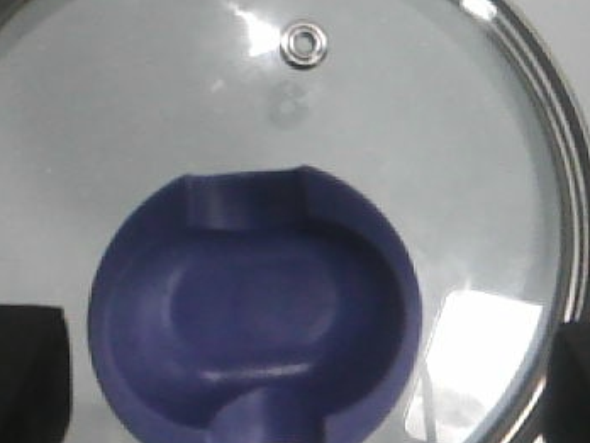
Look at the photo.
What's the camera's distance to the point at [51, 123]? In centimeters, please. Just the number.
20.1
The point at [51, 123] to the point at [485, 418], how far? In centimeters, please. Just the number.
13.5
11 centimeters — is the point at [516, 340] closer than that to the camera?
No
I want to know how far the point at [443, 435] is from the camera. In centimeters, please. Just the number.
22.4
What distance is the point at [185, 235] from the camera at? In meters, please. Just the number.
0.153
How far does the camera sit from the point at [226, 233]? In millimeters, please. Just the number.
155
